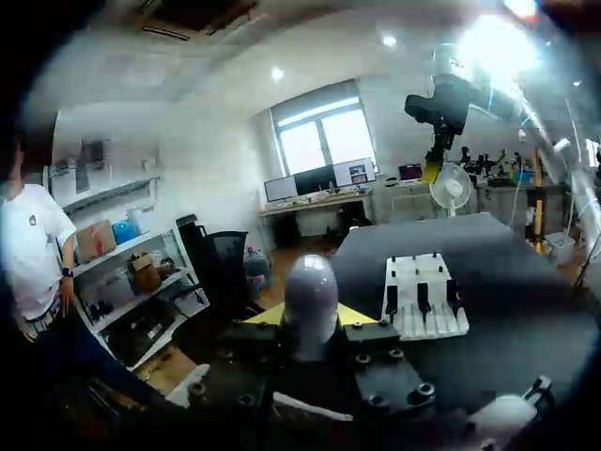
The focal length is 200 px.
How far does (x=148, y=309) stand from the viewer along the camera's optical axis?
48.48 inches

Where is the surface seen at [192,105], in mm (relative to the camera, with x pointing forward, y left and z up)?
(2037, 1655, 1767)

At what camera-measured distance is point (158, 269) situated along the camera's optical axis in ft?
4.474

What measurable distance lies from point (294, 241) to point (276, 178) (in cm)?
117.2

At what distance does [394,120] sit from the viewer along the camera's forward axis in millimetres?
2430

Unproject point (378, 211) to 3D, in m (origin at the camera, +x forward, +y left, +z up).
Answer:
(2.816, -1.036, 0.269)

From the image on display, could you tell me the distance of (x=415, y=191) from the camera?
2381 millimetres

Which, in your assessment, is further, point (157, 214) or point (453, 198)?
point (157, 214)

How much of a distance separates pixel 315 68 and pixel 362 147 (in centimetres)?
144.9

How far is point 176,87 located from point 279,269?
9.047 ft

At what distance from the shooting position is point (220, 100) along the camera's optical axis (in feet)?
7.347

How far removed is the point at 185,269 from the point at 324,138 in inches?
110.03

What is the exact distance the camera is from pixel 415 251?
20.97 inches

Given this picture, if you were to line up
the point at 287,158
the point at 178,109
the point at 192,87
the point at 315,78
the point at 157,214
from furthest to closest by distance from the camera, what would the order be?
1. the point at 287,158
2. the point at 315,78
3. the point at 178,109
4. the point at 192,87
5. the point at 157,214

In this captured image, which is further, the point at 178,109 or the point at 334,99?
the point at 334,99

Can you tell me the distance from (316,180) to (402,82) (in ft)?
6.991

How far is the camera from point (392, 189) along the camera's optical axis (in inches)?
94.10

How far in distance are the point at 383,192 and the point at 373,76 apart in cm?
188.9

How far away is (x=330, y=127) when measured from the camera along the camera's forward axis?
2.970m

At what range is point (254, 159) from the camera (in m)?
3.168

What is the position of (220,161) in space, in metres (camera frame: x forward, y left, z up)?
(2.526, 1.286, 0.992)

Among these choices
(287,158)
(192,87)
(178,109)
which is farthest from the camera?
(287,158)

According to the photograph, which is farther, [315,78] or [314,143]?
[314,143]
